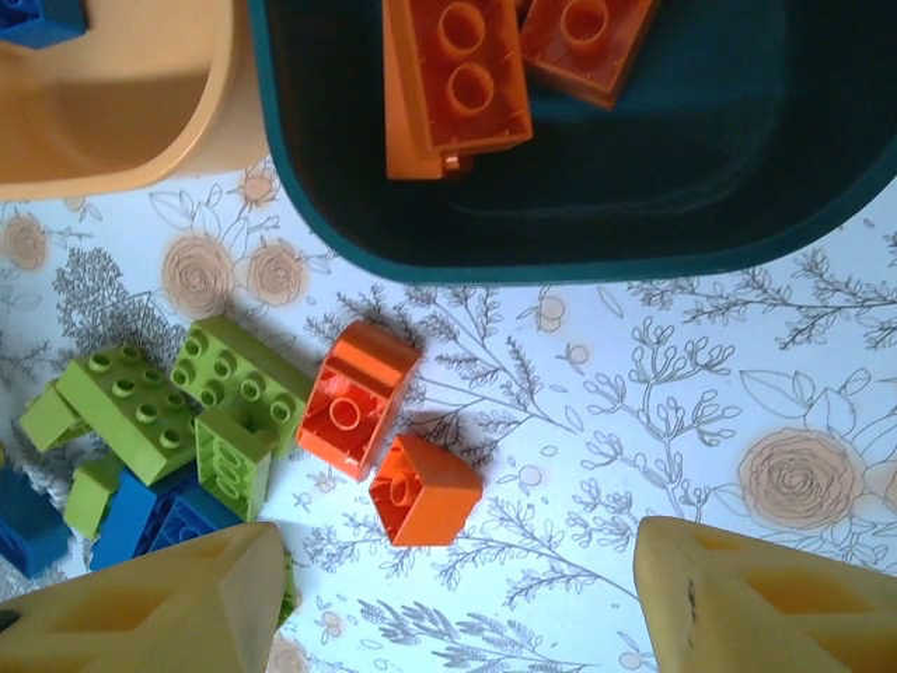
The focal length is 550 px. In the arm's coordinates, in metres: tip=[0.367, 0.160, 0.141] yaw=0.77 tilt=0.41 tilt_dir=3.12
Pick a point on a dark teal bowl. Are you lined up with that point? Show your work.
Dark teal bowl: pixel (785, 168)
Spot straight below the gripper: (549, 377)
Offset right in the image ≈ 0.073 m
Offset up in the image ≈ 0.073 m
Image right, in the arm's axes = (cos(yaw), sin(yaw)) = (cos(0.77), sin(0.77)) = (0.718, 0.696)
Image up, in the arm's axes = (-sin(yaw), cos(yaw)) = (-0.696, 0.718)
Move = offset right * image right + offset up * image up = 0.073 * (0.718, 0.696) + 0.073 * (-0.696, 0.718) = (0.002, 0.103) m
New position = tip + move = (0.367, 0.160) + (0.002, 0.103) = (0.369, 0.263) m
Length of the move = sqrt(0.002^2 + 0.103^2) = 0.103 m
Lined up (within 0.02 m)? 0.103 >= 0.02, so no
